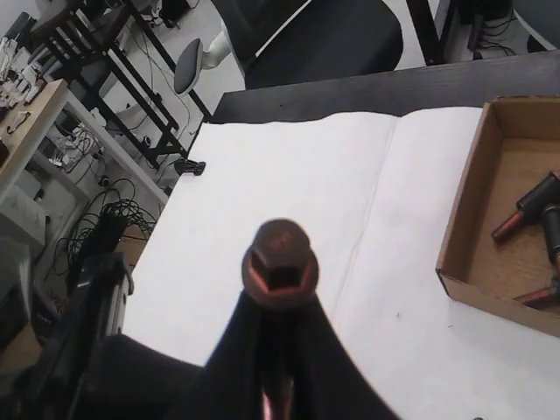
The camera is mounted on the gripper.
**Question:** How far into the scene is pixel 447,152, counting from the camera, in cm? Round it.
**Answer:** 43 centimeters

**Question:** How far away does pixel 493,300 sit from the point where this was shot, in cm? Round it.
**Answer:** 31 centimeters

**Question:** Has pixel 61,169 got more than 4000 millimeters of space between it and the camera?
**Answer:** No

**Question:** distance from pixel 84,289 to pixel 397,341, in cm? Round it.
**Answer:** 27 centimeters

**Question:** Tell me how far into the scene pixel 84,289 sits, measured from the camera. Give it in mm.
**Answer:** 160 millimeters

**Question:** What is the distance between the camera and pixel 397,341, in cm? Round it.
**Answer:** 36 centimeters

